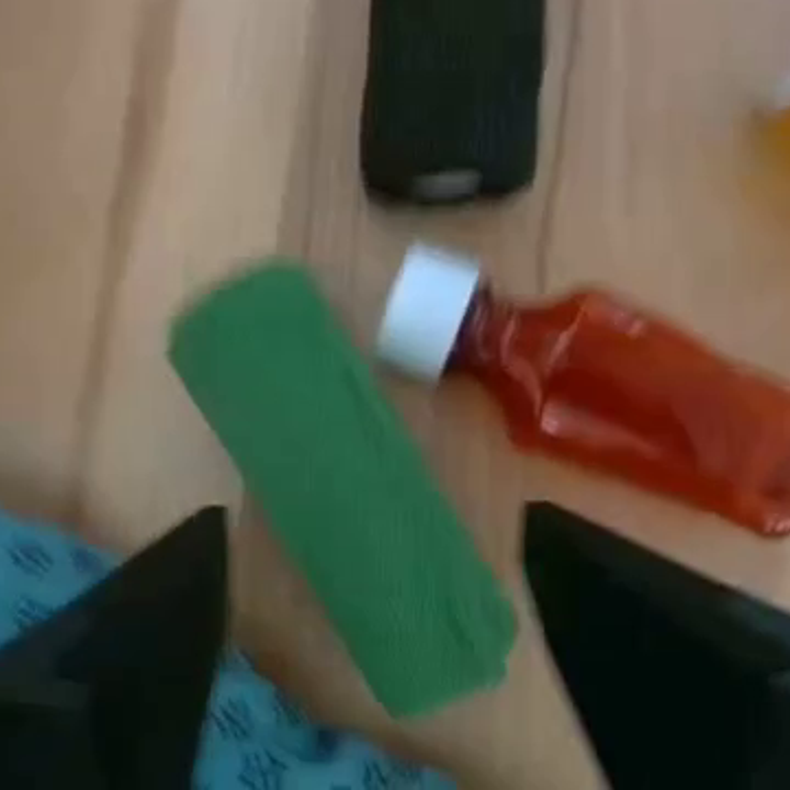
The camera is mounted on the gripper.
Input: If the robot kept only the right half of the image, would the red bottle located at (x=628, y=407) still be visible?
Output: yes
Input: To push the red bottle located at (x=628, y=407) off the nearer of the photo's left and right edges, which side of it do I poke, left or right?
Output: left
